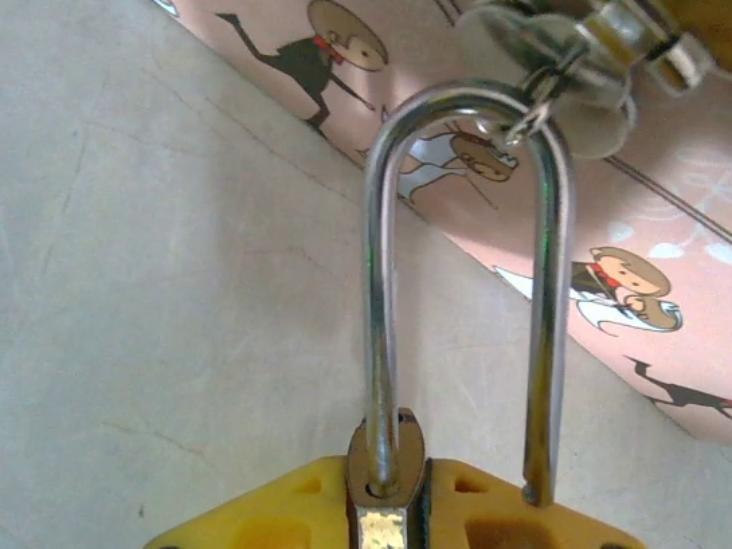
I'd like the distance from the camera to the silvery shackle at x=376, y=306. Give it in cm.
About 6.8 centimetres
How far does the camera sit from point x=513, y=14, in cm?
About 5.0 centimetres
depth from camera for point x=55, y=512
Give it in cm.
About 8.5 centimetres
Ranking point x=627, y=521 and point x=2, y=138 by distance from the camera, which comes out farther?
Point x=627, y=521
